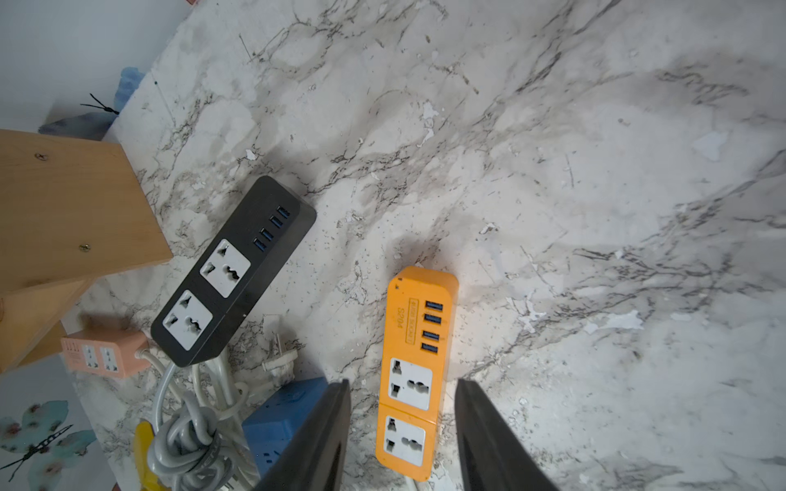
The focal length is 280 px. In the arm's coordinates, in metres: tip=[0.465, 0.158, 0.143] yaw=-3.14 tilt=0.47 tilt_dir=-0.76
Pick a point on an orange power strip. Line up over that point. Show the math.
Orange power strip: at (421, 290)
Where the gripper would land: (448, 299)
Offset right in the picture: about -0.019 m
Offset up in the picture: about 0.004 m
Picture right, in the arm's axes = (cos(yaw), sin(yaw)) = (cos(-3.14), sin(-3.14)) = (-1.000, -0.002)
Picture up, in the arm's axes = (-sin(yaw), cos(yaw)) = (0.002, -1.000)
Move = offset right * picture right + offset up * picture up = -0.019 * (-1.000, -0.002) + 0.004 * (0.002, -1.000) = (0.019, -0.004) m
New position = tip + move = (0.465, 0.158) + (0.019, -0.004) = (0.484, 0.154) m
Length of the move = sqrt(0.019^2 + (-0.004)^2) = 0.019 m
Lined up already (within 0.02 m)? 0.019 < 0.02, so yes
